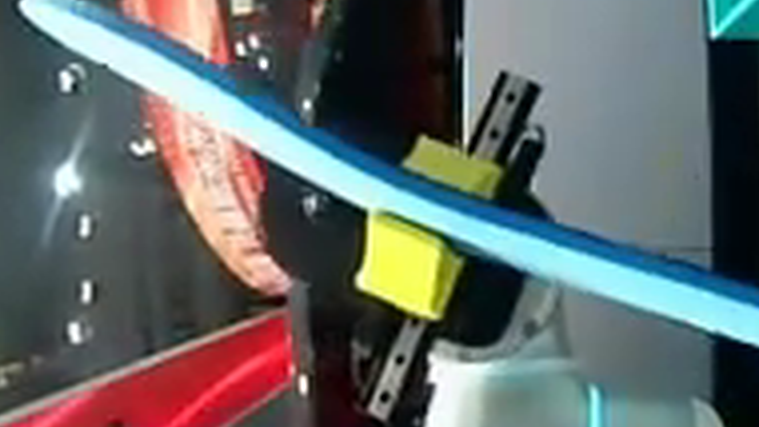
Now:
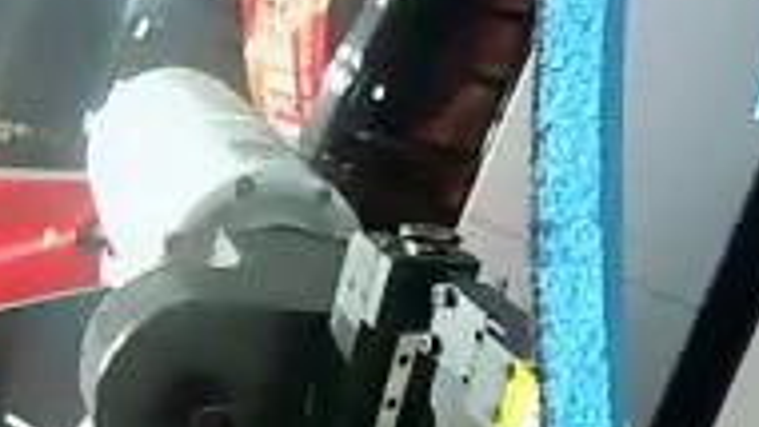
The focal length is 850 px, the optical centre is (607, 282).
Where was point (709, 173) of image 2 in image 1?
[667, 121]
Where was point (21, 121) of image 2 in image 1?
[12, 361]
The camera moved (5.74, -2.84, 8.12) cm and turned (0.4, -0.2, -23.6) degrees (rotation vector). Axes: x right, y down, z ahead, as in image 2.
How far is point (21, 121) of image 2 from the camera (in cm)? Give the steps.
Match in image 1: (12, 361)
Lens distortion: too large to triangulate
Depth ≈ 488.9 cm
